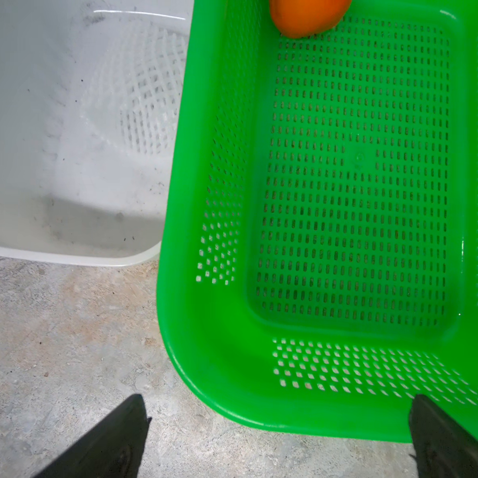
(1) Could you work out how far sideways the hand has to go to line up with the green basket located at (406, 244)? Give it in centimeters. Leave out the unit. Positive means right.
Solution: 11.7
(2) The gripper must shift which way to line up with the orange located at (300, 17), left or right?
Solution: right
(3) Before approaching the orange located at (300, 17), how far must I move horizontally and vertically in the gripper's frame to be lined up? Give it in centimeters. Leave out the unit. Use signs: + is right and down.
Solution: 1.9, -15.2
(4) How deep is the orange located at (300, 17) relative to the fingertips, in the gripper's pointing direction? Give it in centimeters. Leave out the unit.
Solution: 22.0
